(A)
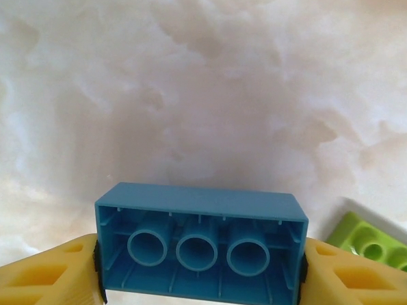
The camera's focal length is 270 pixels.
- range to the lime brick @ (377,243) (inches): 3.9
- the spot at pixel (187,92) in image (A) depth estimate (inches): 4.1
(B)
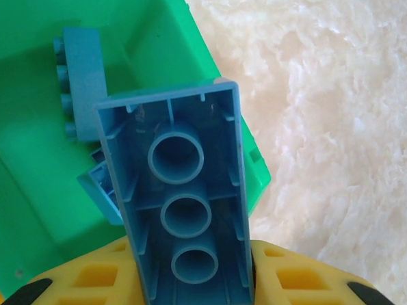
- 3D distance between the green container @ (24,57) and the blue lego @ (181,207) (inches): 5.9
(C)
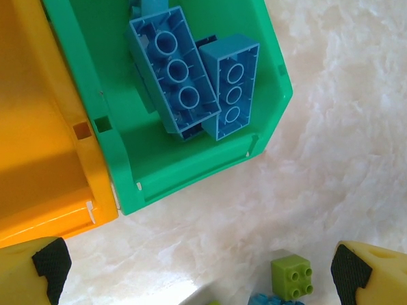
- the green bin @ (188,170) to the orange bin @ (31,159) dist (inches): 4.2
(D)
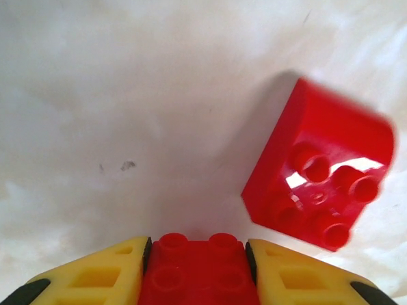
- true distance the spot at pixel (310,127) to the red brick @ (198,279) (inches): 2.1
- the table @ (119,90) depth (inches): 3.5
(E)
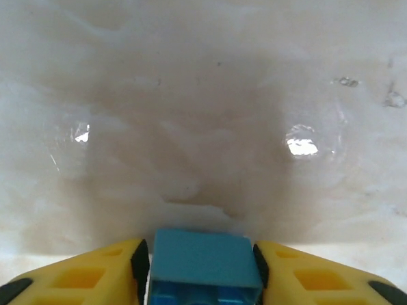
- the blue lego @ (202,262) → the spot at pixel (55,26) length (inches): 2.9
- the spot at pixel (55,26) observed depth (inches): 2.5
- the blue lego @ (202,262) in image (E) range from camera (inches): 3.2
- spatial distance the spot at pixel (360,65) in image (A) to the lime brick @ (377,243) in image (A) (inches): 2.6
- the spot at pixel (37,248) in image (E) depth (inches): 3.7
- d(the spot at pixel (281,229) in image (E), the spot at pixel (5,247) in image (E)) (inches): 3.9
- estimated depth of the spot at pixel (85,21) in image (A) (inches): 4.0
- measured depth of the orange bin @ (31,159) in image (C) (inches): 7.1
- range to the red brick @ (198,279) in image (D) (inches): 2.9
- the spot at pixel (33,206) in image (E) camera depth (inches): 3.4
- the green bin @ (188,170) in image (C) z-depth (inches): 7.3
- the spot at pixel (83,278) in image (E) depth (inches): 2.8
